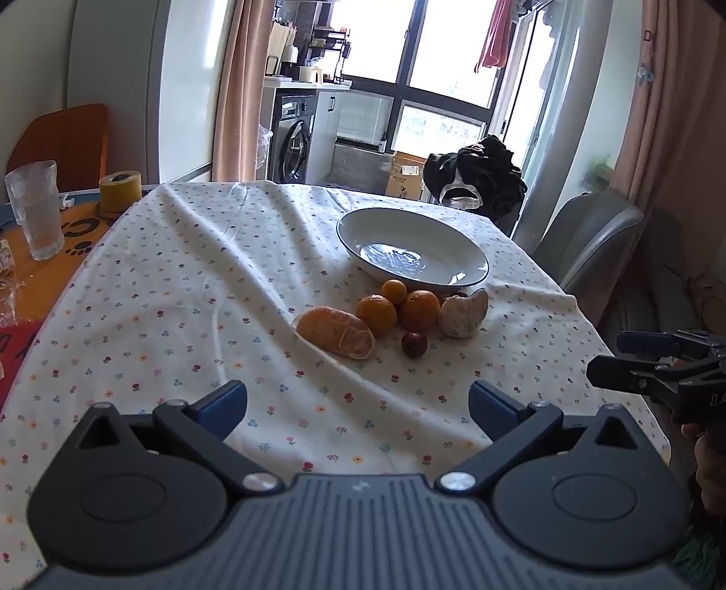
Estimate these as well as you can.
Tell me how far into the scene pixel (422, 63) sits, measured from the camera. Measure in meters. 2.264
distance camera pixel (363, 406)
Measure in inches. 10.1
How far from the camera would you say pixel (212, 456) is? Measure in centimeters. 6.6
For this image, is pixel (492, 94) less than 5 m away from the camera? Yes
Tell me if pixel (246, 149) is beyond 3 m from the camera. No
